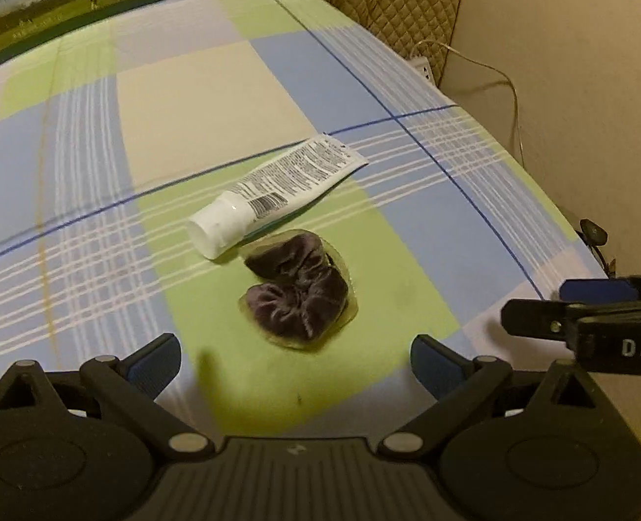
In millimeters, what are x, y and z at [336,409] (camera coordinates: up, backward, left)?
(-74, -173, -8)

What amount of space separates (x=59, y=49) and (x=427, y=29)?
733mm

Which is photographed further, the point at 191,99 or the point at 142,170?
the point at 191,99

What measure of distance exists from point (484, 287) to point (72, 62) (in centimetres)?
45.0

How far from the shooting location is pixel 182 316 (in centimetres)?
18.6

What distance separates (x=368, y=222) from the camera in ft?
0.77

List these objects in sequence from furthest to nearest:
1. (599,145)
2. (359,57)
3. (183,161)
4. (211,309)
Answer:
1. (599,145)
2. (359,57)
3. (183,161)
4. (211,309)

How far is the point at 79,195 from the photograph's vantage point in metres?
0.21

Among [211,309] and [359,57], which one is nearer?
[211,309]

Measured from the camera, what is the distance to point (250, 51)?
323mm

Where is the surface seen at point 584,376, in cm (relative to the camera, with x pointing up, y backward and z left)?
(-3.1, -7.5, -7.0)

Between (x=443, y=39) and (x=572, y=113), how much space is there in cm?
35.5

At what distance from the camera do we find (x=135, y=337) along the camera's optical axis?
0.18m

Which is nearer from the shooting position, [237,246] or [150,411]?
[150,411]

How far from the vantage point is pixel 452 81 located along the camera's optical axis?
819mm

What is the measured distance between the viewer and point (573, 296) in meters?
0.20

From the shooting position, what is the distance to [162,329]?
0.592 ft

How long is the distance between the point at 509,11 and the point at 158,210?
31.69 inches

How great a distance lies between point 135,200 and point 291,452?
0.692 feet

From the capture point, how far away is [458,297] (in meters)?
0.22

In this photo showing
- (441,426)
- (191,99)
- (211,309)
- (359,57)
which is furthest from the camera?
(359,57)

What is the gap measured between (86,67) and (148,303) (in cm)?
28.8

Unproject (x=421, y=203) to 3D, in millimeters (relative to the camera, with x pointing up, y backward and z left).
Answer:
(40, -250, -71)
